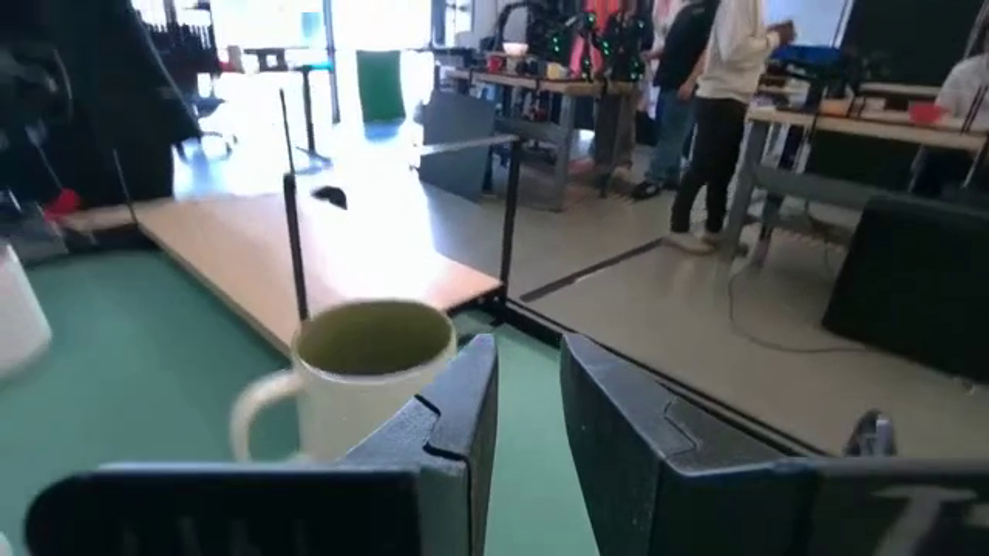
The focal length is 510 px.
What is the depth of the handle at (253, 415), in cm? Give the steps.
True size ≈ 4.5 cm
Edges: (232, 445), (286, 369)
Size in pixels = √((286 - 232)² + (445 - 369)²) = 93 px
Depth = focal length · true size / size in pixels = 510 · 4.5 / 93 = 24.7 cm
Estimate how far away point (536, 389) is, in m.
0.389
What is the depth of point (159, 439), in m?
0.323
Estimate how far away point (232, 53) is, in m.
2.933
